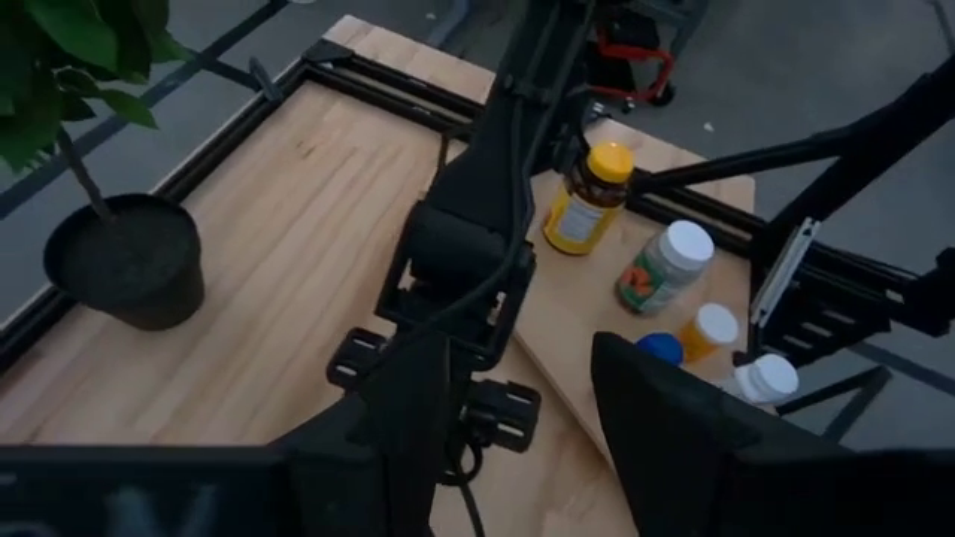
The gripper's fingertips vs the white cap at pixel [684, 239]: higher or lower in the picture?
Lower

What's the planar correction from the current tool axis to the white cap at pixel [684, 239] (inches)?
Right 7.5 inches, then down 3.0 inches

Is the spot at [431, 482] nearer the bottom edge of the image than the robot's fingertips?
Yes

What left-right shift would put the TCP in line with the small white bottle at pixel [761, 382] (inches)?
Right 10.0 inches

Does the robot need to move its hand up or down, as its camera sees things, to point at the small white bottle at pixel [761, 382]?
Down

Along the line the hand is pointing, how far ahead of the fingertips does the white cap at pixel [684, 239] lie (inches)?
14.4 inches

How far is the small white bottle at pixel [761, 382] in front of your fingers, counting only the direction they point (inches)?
11.6 inches

